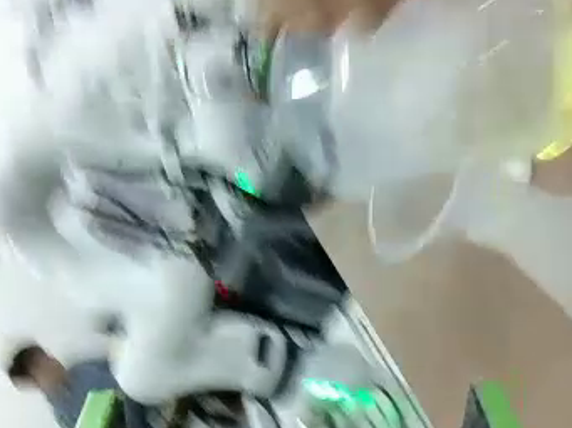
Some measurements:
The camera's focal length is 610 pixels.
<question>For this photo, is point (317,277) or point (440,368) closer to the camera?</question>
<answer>Point (440,368).</answer>
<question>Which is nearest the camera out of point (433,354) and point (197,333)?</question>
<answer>Point (433,354).</answer>
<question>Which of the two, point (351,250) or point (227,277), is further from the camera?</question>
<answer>Point (227,277).</answer>
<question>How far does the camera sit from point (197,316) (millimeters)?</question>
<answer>~923 mm.</answer>
